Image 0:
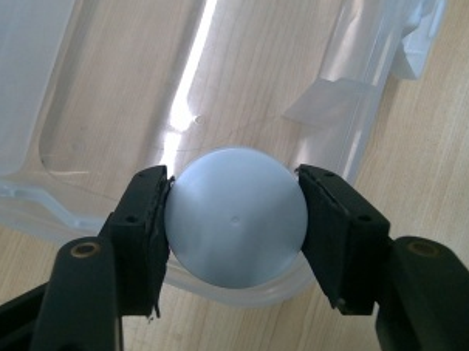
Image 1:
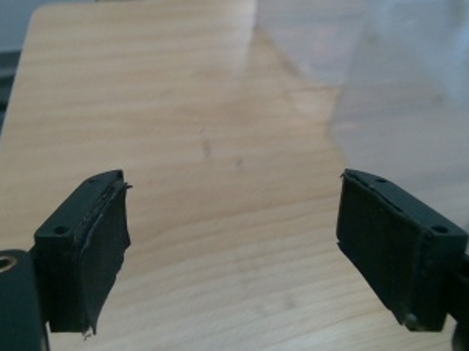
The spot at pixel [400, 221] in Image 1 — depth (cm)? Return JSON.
{"result_cm": 8.2}
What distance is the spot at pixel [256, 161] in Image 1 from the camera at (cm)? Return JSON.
{"result_cm": 24.3}
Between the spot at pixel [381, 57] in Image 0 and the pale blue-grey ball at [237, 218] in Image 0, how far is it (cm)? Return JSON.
{"result_cm": 9.7}
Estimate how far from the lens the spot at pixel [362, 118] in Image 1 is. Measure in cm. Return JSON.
{"result_cm": 22.6}
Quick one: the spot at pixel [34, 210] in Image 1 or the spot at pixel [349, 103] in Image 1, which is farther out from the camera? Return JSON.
{"result": "spot at pixel [349, 103] in Image 1"}
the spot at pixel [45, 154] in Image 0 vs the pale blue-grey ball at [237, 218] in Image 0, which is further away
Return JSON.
{"result": "spot at pixel [45, 154] in Image 0"}
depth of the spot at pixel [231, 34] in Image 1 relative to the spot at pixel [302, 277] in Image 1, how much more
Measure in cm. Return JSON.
{"result_cm": 18.2}
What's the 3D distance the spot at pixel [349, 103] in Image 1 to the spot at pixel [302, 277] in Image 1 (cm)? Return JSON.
{"result_cm": 12.4}
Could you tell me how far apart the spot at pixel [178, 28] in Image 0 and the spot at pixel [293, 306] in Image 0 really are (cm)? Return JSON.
{"result_cm": 20.8}
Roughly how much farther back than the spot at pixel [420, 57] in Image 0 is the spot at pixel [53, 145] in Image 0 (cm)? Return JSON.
{"result_cm": 4.4}
